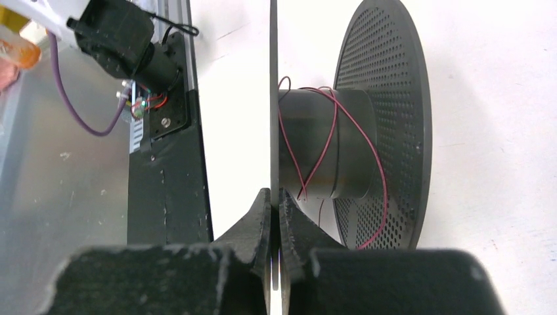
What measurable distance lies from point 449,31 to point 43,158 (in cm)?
68.7

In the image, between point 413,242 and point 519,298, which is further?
point 519,298

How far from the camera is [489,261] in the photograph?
0.773 feet

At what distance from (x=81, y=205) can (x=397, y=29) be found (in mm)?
499

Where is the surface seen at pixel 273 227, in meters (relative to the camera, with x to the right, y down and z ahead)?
(-0.002, 0.022, 0.092)

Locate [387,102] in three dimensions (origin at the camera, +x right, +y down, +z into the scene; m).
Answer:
(0.060, -0.032, 0.156)

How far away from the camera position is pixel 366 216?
0.183 meters

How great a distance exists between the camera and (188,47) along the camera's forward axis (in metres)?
0.479

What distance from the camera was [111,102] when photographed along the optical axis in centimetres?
50.7

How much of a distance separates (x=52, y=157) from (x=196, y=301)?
0.641 m

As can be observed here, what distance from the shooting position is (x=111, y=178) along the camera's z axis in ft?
1.445

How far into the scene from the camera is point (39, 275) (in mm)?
428

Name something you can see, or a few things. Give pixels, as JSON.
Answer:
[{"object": "cable", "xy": [330, 136]}]

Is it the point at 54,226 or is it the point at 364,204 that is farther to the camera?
the point at 54,226

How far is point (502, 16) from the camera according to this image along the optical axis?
0.979 feet

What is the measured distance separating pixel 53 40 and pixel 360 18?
382 millimetres

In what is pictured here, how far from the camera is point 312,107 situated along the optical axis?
183mm

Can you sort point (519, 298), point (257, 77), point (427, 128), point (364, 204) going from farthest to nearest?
point (257, 77)
point (519, 298)
point (364, 204)
point (427, 128)
